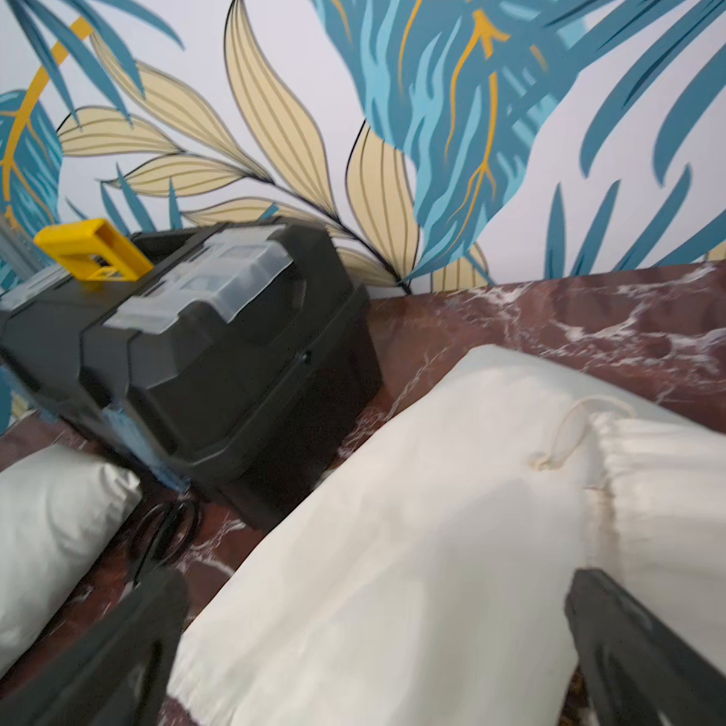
How far apart sideways are the gripper tips and the black toolbox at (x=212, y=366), and in what direction, in cm?
=> Left by 10.5 cm.
I need the distance between the fingertips and the pale drawstring. Answer in cm.
=> 18.2 cm.
Estimate the distance between the camera and the yellow handle. Answer in cm.
=> 33.8 cm.
How far must I translate sideways so my jaws align with the yellow handle, in cm?
=> Left by 24.1 cm.
